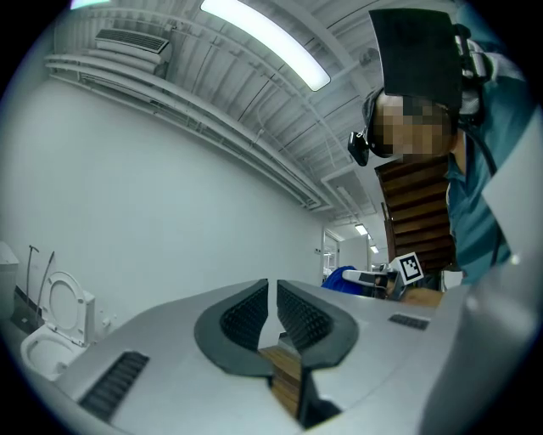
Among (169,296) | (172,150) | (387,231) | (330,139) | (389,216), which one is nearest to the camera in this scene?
(169,296)

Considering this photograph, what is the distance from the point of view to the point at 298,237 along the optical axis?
2146mm

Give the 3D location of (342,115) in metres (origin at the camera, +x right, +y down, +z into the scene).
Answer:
(0.814, -1.182, 1.122)

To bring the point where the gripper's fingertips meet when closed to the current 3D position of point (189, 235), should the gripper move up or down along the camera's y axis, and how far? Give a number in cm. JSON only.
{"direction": "down", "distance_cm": 11.8}

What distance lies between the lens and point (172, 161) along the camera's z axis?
3.702 feet

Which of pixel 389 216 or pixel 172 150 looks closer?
pixel 172 150

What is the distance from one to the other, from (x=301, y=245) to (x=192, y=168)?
1.972 m

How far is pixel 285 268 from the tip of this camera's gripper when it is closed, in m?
1.853

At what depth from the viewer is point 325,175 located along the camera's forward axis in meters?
2.040

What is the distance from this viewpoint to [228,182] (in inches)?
60.39

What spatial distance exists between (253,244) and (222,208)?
0.570 meters

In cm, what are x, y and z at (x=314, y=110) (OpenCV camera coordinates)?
(41.9, -104.5, 99.8)

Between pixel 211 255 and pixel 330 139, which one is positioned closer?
pixel 211 255

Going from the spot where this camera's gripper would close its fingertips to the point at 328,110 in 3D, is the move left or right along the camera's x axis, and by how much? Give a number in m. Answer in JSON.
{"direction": "right", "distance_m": 0.639}

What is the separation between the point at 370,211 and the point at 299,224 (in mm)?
1680

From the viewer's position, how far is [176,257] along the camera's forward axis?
1014 mm

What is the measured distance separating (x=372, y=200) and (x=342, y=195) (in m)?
0.648

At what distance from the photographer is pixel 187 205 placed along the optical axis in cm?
117.8

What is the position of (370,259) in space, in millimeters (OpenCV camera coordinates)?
(2183, 910, 2346)

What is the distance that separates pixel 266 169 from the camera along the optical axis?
5.923ft

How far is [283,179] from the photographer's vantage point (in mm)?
2024

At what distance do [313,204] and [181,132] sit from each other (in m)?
2.324

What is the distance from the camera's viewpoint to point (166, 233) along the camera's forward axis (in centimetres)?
99.9

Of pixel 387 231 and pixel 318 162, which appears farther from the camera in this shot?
pixel 387 231

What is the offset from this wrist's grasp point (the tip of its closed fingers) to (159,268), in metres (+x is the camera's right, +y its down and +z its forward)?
(-1.006, 0.398, 0.775)

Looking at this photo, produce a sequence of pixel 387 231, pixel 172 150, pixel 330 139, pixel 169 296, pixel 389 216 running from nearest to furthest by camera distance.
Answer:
1. pixel 169 296
2. pixel 172 150
3. pixel 330 139
4. pixel 389 216
5. pixel 387 231

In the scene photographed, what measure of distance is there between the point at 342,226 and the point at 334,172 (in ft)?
7.333
